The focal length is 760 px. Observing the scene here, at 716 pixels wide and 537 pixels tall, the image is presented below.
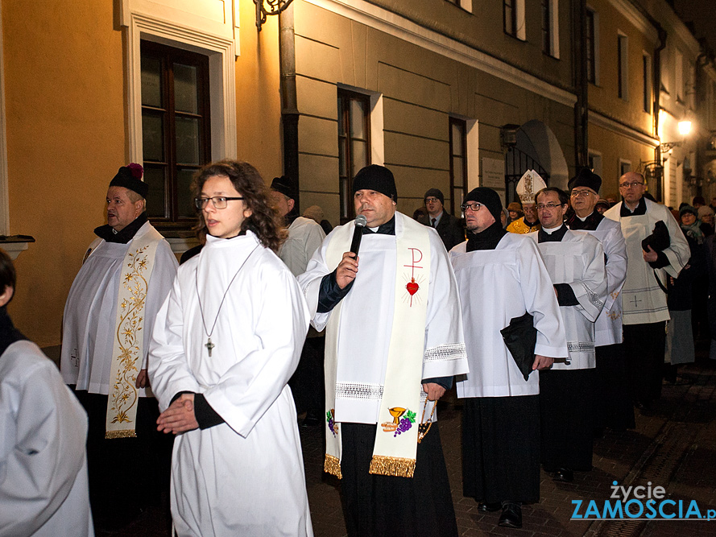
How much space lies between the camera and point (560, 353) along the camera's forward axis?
481 centimetres

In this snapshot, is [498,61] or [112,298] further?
[498,61]

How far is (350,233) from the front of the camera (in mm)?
4109

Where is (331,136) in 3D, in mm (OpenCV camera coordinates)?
(-349, -1735, 9972)

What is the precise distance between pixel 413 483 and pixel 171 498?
52.0 inches

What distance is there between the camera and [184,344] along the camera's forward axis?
316 cm

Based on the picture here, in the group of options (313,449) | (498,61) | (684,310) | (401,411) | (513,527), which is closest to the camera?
(401,411)

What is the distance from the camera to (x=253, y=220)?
3.16 metres

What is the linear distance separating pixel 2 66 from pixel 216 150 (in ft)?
8.74

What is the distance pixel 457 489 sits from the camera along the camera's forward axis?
17.7 feet

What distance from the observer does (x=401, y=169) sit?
38.1ft

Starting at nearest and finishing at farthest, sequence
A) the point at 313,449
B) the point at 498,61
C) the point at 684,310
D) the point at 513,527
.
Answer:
the point at 513,527, the point at 313,449, the point at 684,310, the point at 498,61

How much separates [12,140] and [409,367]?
161 inches

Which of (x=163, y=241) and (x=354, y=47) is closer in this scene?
(x=163, y=241)

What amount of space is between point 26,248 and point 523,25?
12434mm

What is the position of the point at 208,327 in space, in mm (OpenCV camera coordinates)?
(-600, 236, 3033)

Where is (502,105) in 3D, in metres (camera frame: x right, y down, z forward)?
(2.83, -3.21, 14.98)

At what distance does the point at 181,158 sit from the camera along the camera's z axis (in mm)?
8054

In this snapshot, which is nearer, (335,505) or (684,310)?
(335,505)

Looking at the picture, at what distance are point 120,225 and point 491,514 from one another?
3061 mm

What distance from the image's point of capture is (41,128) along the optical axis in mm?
6345

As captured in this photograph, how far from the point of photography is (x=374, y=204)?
3985 millimetres

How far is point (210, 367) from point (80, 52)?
4740mm
